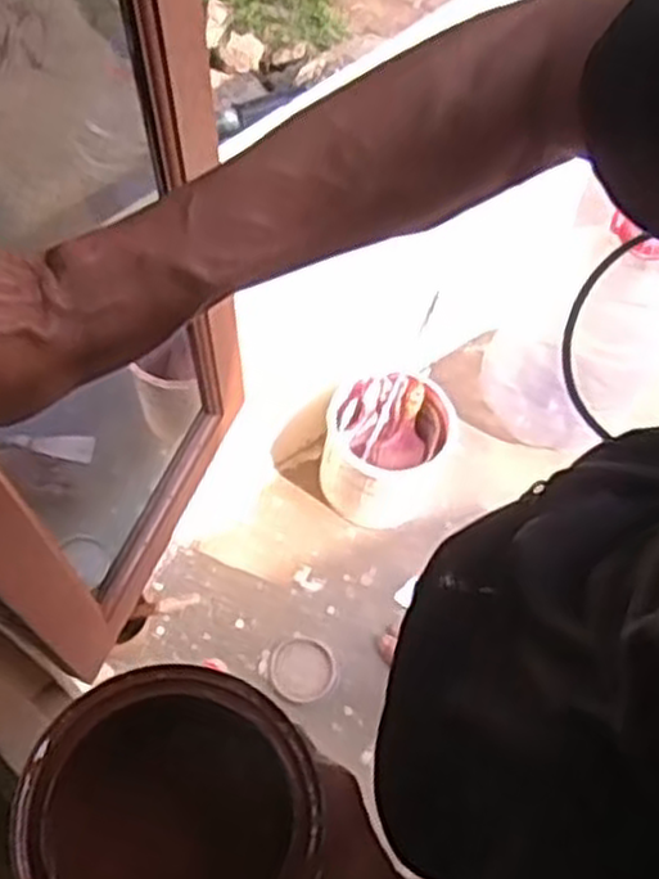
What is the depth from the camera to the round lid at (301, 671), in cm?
138.8
